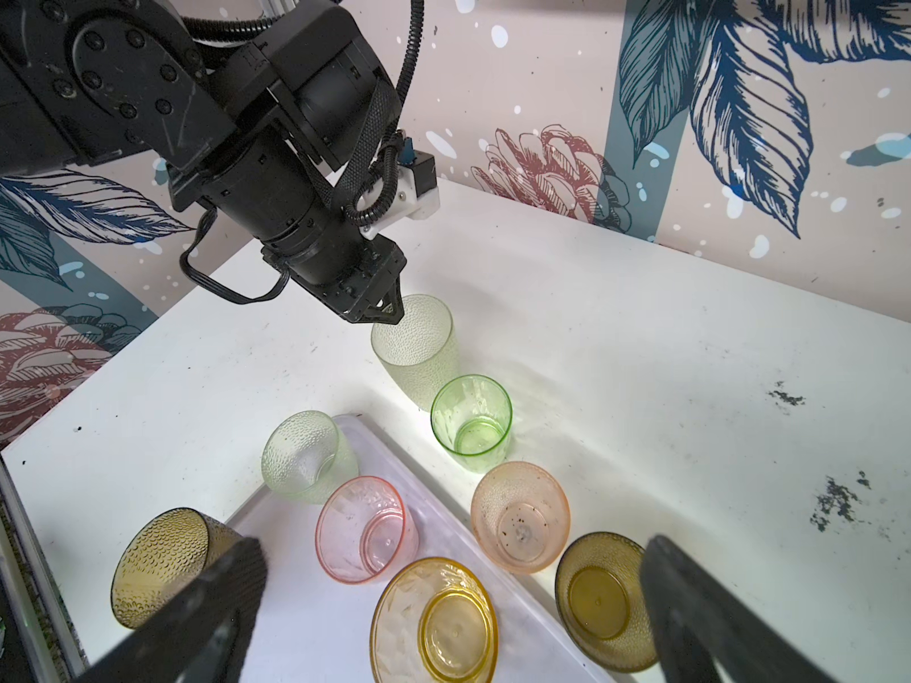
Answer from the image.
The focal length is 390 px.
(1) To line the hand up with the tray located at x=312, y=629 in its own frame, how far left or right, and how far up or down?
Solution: 121 millimeters left and 281 millimeters down
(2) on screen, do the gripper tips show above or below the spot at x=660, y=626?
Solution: above
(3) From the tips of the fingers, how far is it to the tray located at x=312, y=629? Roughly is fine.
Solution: 333 millimeters
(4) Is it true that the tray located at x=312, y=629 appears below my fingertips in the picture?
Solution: yes
